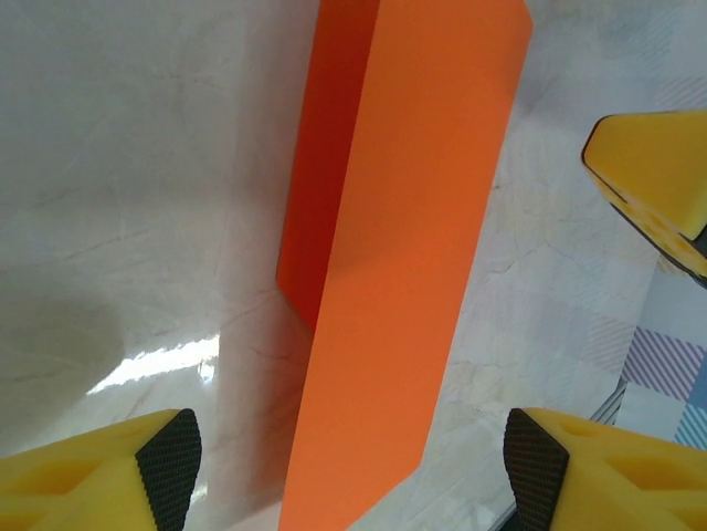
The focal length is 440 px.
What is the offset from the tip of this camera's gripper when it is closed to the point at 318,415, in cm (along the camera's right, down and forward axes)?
(-0.9, 0.8, 3.3)

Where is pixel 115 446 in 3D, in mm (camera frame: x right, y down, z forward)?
(-39, 30, 72)

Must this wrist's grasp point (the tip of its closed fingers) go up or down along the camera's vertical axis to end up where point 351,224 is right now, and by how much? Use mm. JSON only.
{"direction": "up", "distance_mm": 46}

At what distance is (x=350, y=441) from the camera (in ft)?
0.477

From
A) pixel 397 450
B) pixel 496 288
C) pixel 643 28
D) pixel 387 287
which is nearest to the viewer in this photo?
pixel 387 287

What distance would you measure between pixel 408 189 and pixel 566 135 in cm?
16.8

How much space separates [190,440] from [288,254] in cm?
5.4

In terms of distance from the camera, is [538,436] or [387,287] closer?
[538,436]

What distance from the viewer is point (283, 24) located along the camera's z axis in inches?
4.18

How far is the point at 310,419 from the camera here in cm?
12.3

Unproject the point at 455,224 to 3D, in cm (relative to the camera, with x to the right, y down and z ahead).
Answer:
(3.9, -1.5, 15.6)

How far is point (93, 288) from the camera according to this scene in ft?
0.303

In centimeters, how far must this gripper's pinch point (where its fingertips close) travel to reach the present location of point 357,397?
4.7

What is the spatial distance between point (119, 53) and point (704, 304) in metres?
0.745

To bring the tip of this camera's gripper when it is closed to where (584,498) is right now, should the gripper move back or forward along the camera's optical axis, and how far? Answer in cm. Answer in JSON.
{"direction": "back", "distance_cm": 2.9}

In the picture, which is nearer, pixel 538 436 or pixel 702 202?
pixel 538 436

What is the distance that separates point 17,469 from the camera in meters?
0.066

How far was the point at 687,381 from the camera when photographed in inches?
24.25

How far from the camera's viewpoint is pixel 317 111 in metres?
0.112

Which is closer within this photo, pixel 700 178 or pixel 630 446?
pixel 630 446

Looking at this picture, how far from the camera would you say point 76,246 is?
0.088 metres

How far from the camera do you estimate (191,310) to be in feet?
0.361

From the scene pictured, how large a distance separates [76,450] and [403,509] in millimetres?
202

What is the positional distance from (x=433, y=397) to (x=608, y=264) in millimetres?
286

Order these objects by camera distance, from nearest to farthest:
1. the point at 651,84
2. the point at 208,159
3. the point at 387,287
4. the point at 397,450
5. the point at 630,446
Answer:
the point at 630,446 → the point at 208,159 → the point at 387,287 → the point at 397,450 → the point at 651,84

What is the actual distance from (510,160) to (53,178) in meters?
0.186

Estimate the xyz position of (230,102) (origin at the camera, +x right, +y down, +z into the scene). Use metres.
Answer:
(-0.028, -0.039, 0.102)
